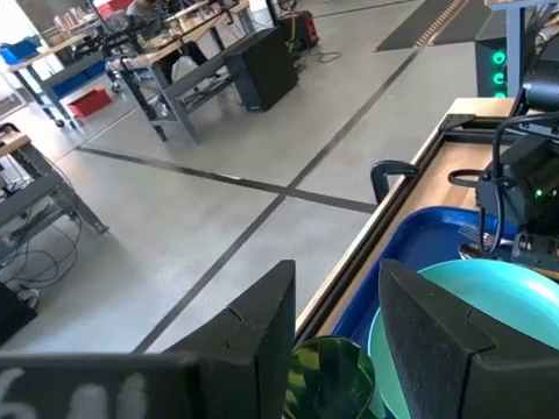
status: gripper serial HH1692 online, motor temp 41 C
am i right that the spot at (37, 157) is further from camera than the cup located at (328, 371)
(Y/N)

Y

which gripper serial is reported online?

HH1692

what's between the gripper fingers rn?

A shiny, dark green faceted object that looks like a cup is between the fingers.

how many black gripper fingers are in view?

Two fingers

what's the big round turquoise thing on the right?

It's a plate or shallow dish.

